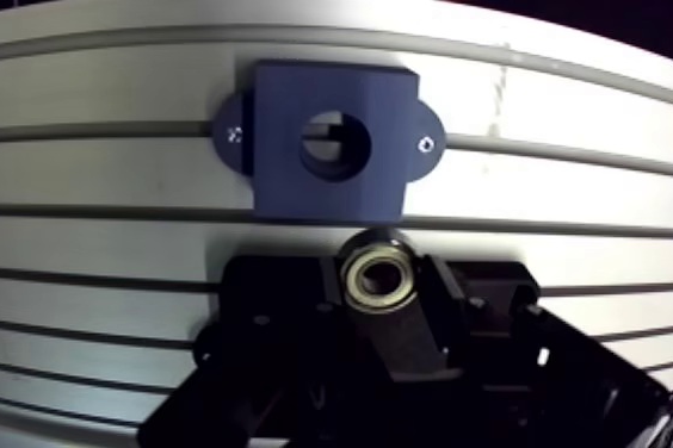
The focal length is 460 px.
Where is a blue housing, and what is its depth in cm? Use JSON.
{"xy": [275, 149], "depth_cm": 21.2}
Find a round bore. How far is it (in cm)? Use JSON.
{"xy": [335, 144], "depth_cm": 23.7}
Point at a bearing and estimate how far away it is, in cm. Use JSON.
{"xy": [378, 274], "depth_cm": 17.9}
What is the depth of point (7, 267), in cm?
27.1
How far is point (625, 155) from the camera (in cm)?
23.9
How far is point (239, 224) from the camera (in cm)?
25.8
